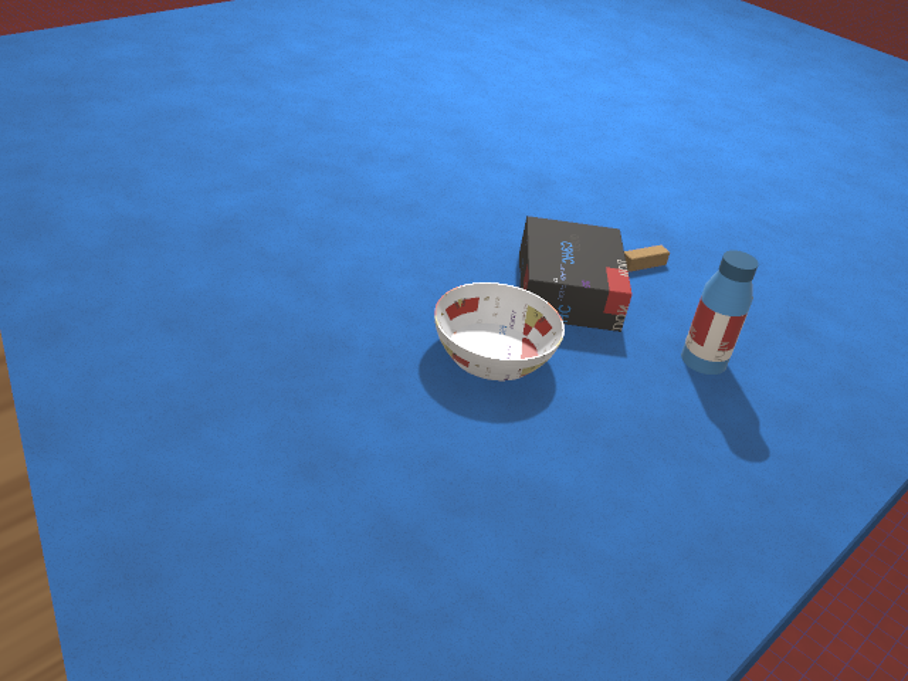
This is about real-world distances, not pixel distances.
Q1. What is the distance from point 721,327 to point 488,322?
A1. 20.5 centimeters

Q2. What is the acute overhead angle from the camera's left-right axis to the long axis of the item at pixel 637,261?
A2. 28 deg

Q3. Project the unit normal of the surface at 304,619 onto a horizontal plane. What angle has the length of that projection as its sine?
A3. 0 deg

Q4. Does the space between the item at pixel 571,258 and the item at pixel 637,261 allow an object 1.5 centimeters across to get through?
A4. No

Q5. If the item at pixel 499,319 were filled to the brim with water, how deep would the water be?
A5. 3.3 centimeters

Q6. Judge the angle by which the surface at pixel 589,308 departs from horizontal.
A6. 90 deg

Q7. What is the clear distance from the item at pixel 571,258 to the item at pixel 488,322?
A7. 0.6 centimeters

